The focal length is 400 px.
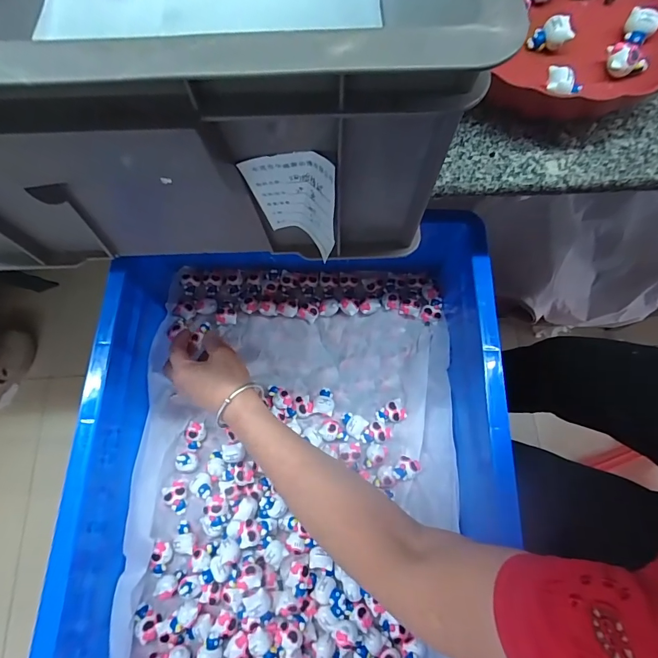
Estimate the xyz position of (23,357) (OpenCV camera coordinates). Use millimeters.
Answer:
(-780, 73, 1021)

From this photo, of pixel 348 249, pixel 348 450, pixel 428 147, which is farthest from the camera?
pixel 348 450

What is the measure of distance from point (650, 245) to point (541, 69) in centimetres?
66.2

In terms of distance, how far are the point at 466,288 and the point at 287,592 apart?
0.393 metres

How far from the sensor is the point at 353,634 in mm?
399

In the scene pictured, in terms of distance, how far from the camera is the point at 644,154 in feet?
1.106

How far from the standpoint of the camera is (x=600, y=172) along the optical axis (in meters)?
0.332

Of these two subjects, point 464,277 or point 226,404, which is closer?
point 226,404

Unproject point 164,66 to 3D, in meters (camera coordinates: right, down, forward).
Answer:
(-0.059, -0.095, 0.144)

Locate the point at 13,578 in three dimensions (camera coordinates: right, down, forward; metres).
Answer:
(-0.722, 0.572, 0.916)

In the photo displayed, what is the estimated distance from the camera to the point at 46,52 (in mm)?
146

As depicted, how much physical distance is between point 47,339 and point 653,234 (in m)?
1.422

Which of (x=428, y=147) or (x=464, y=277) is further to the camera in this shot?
(x=464, y=277)

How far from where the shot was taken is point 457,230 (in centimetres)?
44.1

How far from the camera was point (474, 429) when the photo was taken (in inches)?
19.17

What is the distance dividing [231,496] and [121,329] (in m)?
0.225

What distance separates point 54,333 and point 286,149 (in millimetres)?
1065

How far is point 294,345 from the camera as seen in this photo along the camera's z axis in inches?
20.36

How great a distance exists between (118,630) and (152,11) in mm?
612

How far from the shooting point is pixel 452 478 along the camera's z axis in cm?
45.2

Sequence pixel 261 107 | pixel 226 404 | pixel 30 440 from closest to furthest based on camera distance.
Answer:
pixel 261 107
pixel 226 404
pixel 30 440

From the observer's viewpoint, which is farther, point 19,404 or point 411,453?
point 19,404

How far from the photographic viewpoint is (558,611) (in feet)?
0.671
